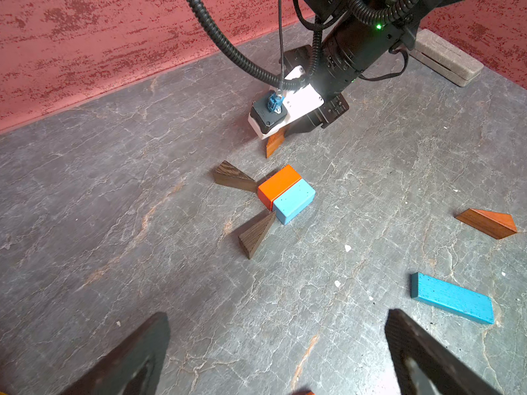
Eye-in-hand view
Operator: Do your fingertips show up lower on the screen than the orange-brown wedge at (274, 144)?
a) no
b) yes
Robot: b
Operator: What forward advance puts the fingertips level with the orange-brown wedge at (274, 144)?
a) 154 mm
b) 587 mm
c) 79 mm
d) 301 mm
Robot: d
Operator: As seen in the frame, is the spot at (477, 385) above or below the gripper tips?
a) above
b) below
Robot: b
